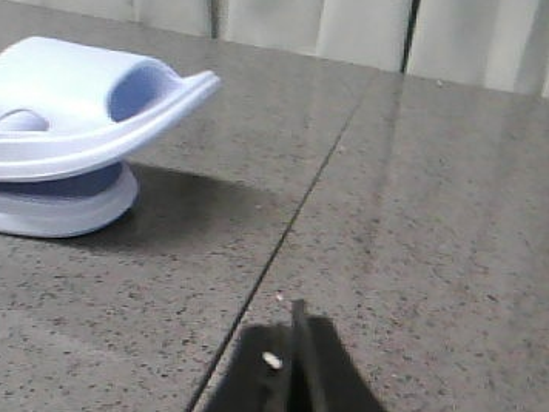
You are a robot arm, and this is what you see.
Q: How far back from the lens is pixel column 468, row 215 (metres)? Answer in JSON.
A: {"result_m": 0.502}
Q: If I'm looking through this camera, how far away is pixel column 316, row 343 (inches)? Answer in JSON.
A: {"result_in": 4.1}
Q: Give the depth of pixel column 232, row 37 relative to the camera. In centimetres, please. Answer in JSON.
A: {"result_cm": 77.7}
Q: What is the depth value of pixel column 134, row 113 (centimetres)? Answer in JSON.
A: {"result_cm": 41.3}
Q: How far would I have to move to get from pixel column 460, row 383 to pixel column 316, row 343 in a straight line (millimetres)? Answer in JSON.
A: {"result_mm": 275}
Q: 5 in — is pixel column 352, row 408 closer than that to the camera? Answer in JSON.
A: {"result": true}
